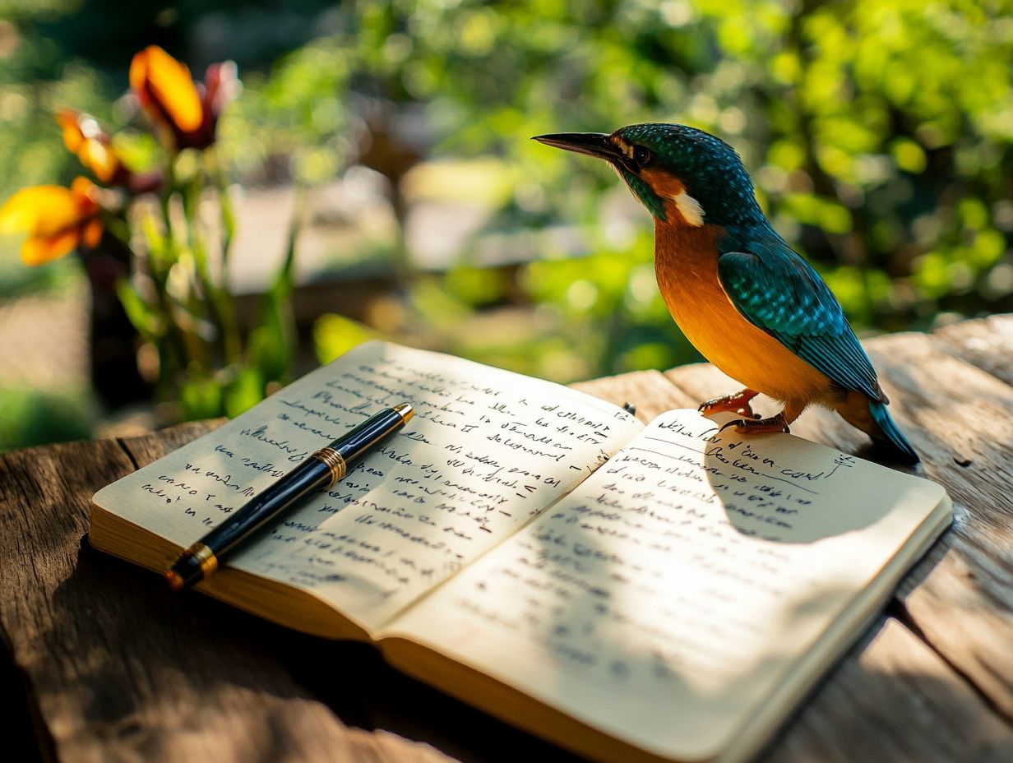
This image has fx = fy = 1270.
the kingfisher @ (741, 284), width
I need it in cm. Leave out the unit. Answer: 5.0
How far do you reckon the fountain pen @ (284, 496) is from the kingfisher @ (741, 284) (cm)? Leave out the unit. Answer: 18.0
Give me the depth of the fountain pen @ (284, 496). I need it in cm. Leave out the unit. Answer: 42.7
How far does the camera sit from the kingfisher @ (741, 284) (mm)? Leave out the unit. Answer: 463
